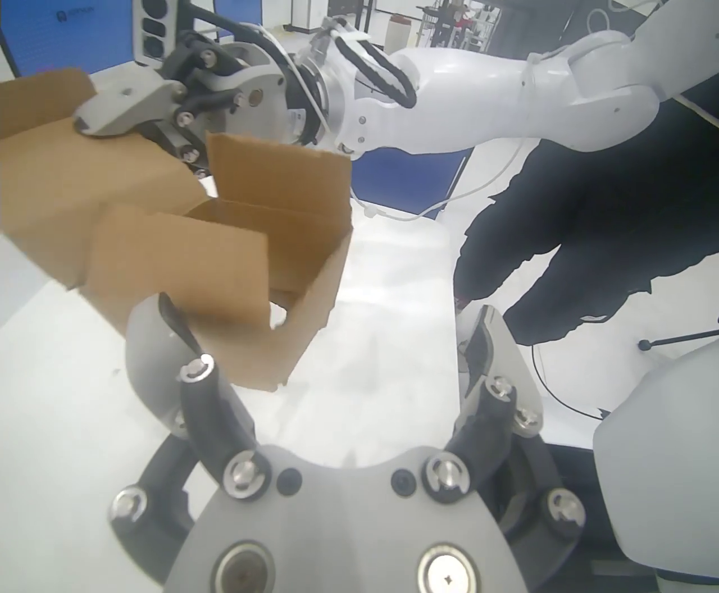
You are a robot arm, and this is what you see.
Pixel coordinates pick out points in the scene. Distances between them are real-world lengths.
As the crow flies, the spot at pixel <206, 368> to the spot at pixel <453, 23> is 537.9 centimeters.
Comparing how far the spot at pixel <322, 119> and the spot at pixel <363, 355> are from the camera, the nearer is the spot at pixel <322, 119>.
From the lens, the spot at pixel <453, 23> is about 350.2 centimeters away.
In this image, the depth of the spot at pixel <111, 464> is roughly 24.6 centimeters.
